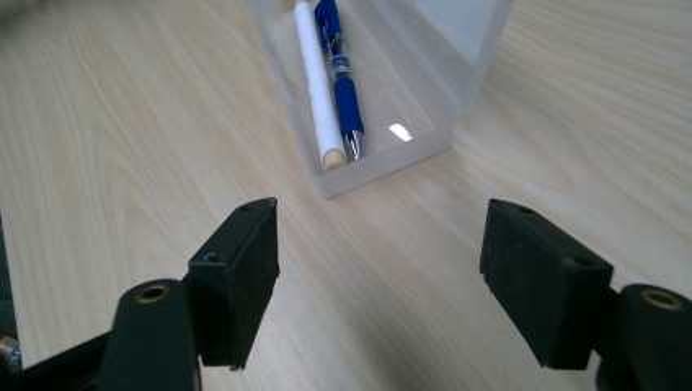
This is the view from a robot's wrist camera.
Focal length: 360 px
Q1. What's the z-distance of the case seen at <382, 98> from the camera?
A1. 7.9 in.

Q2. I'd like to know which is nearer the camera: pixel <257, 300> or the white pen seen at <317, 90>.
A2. Pixel <257, 300>.

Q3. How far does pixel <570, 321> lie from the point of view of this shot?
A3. 2.7 in.

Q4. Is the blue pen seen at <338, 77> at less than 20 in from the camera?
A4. Yes.

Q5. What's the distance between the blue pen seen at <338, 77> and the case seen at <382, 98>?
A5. 1.1 in.

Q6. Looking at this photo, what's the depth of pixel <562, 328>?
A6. 2.7 in.

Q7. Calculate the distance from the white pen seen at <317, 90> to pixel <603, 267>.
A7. 6.5 in.

